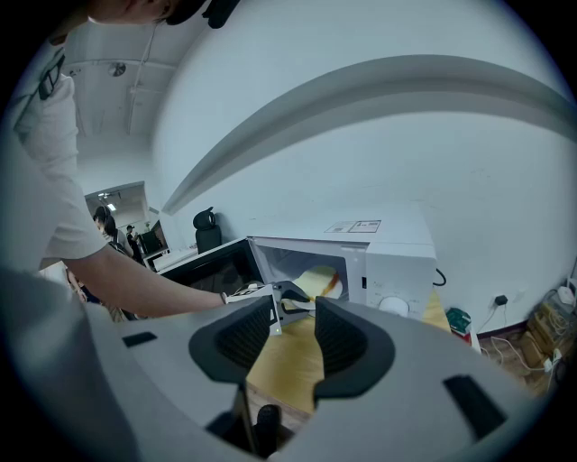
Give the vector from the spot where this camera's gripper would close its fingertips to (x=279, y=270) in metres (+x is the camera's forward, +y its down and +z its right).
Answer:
(0.392, 0.098, -0.035)

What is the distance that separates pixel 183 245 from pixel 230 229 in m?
1.857

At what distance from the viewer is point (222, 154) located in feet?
2.783

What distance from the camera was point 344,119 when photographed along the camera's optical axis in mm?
470

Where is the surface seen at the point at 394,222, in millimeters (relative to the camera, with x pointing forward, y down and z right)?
(203, -14, 182)

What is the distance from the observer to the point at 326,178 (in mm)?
599

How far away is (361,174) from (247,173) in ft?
2.254

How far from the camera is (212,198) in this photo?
115.1cm

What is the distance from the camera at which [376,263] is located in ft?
0.464

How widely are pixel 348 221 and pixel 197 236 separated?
55.37 inches

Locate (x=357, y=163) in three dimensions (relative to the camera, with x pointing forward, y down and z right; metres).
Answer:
(0.510, -0.283, 0.286)

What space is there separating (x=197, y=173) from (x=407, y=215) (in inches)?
57.49

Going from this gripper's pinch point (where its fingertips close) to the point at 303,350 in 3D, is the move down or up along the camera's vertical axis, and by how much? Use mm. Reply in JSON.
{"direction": "down", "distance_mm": 233}

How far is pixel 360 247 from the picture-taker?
0.182m

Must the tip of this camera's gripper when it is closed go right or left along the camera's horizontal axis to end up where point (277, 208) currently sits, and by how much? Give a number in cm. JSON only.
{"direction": "left", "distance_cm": 7.1}

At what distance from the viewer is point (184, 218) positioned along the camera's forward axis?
1746 millimetres

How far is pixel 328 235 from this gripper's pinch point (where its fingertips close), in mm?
155

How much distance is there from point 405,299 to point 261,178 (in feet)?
2.751

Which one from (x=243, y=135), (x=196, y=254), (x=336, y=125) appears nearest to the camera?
(x=336, y=125)

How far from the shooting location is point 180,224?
1.933 meters

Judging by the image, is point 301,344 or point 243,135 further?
point 243,135

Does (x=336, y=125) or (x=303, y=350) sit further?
(x=336, y=125)

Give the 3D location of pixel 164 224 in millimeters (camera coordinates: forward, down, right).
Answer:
(2163, -122, -2538)

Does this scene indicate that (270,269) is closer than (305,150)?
Yes

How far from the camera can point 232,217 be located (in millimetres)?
1069

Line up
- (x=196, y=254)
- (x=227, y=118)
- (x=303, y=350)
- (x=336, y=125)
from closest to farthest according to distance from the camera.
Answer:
1. (x=303, y=350)
2. (x=336, y=125)
3. (x=227, y=118)
4. (x=196, y=254)

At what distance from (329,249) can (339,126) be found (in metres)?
0.577
